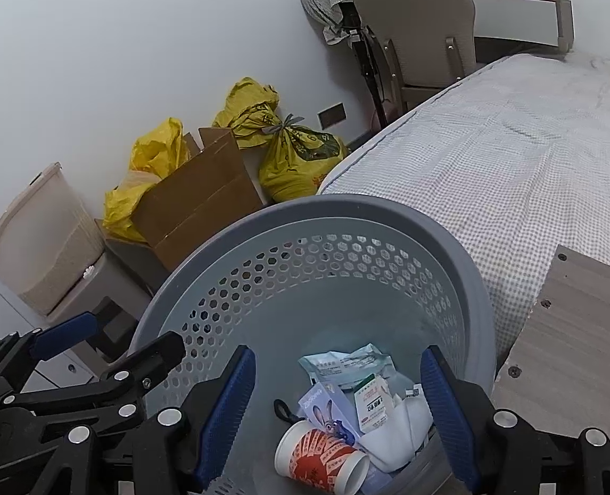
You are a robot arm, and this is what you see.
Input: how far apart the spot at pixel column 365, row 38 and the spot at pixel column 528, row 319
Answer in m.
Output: 1.355 m
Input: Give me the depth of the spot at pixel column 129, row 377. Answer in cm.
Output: 11.5 cm
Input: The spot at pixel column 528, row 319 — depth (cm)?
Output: 17.1 cm
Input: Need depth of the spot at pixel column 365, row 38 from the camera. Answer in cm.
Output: 115.2 cm
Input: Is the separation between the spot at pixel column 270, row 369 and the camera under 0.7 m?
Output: yes
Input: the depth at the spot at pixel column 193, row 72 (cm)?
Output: 105.9 cm
